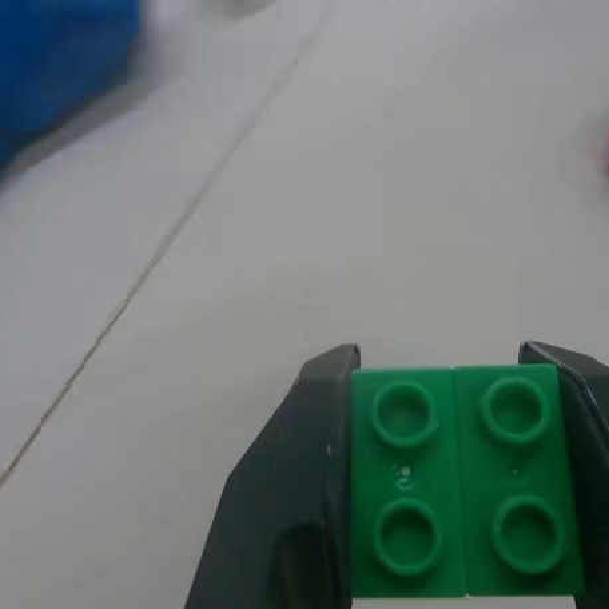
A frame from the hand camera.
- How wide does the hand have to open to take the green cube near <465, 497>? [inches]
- Somewhere near 0.6 in.
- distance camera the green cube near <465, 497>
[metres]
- I'd say 0.073 m.
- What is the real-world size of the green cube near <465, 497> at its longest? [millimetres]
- Somewhere around 31 mm.
